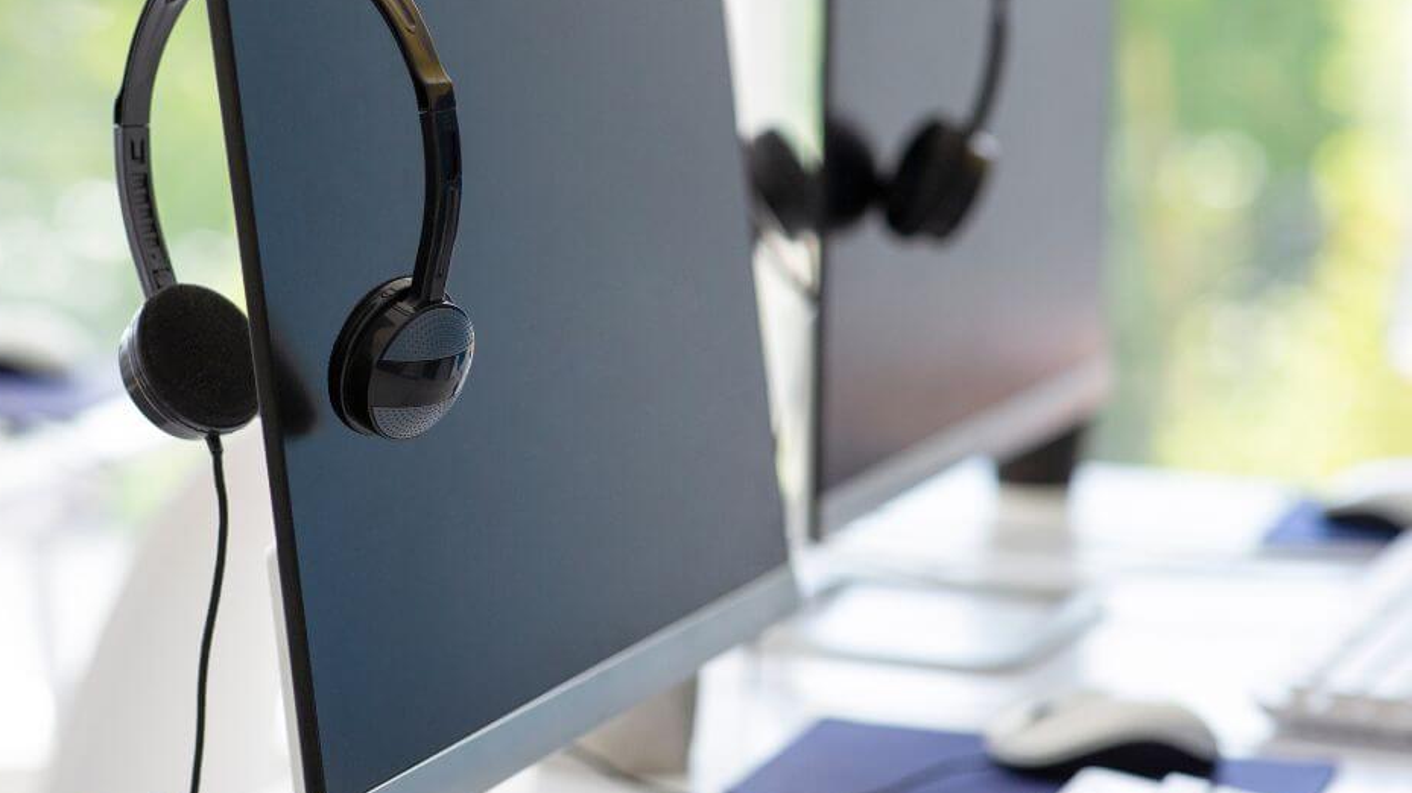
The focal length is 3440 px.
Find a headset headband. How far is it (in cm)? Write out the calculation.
Position in the image: (402, 35)
Opposite edges: (125, 75), (453, 119)
Span in the image = √((453 - 125)² + (119 - 75)²) = 331 px
Real span ≈ 11.7 cm
Depth = focal length × real span / span in the image = 3440 × 11.7 / 331 = 121.6 cm
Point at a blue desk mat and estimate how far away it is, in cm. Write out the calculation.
Position in the image: (947, 775)
Opposite edges: (734, 786), (1324, 786)
Span in the image = 1324 - 734 = 590 px
Real span ≈ 26.8 cm
Depth = focal length × real span / span in the image = 3440 × 26.8 / 590 = 156.3 cm
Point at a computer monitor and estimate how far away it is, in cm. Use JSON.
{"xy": [566, 365], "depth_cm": 135.3}
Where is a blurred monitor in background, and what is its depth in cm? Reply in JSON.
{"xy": [1031, 211], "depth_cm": 190.5}
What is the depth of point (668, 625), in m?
1.42
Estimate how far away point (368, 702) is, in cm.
124.2
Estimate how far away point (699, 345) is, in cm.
144.4
